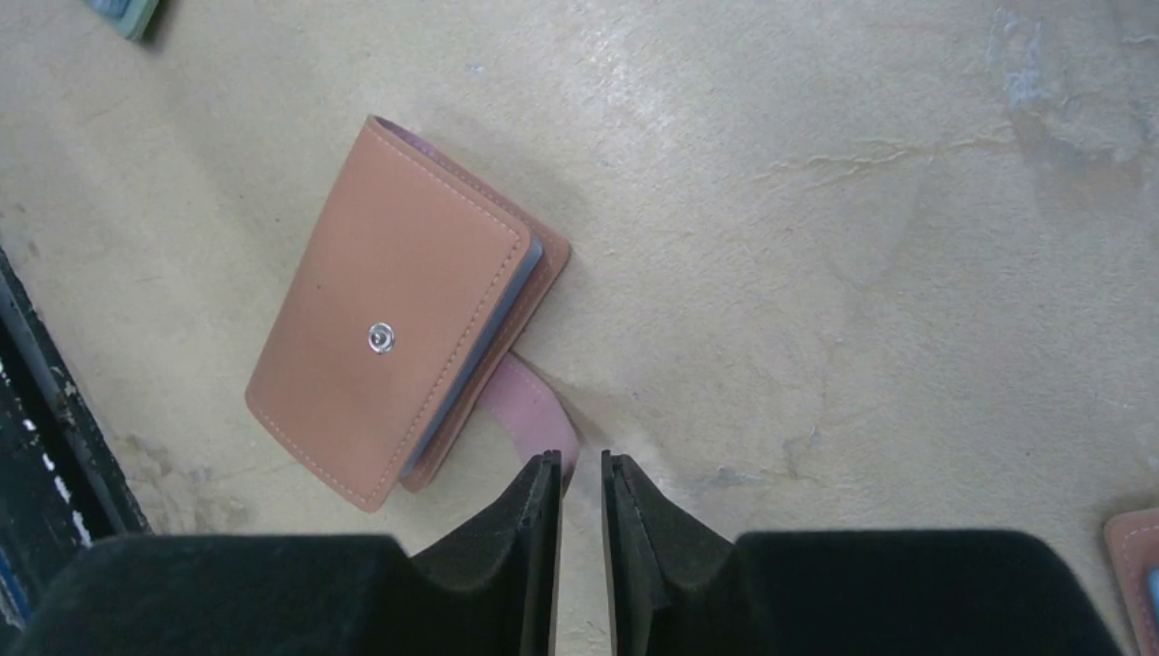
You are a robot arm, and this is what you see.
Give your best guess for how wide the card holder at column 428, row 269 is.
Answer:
7 cm
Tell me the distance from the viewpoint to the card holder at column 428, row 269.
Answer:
17 cm
